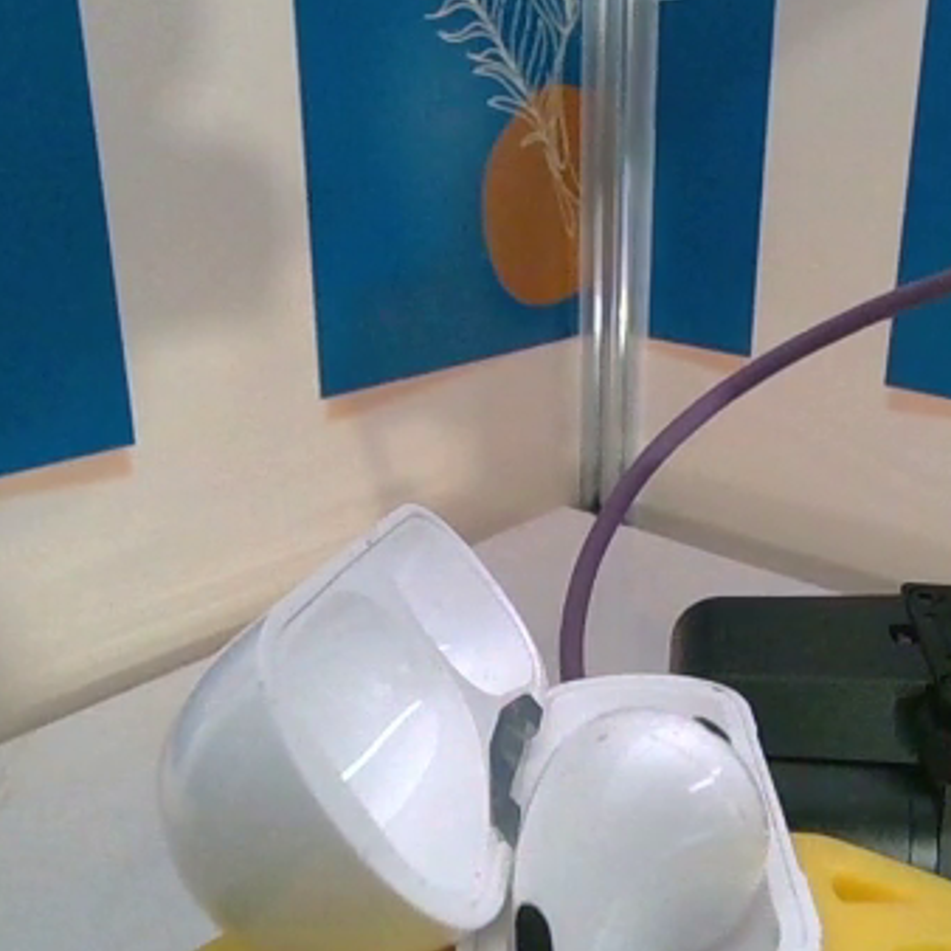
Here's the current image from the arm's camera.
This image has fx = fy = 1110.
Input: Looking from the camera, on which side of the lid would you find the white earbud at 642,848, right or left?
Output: right
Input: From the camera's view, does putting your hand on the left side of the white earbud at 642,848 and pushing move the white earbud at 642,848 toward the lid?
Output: no
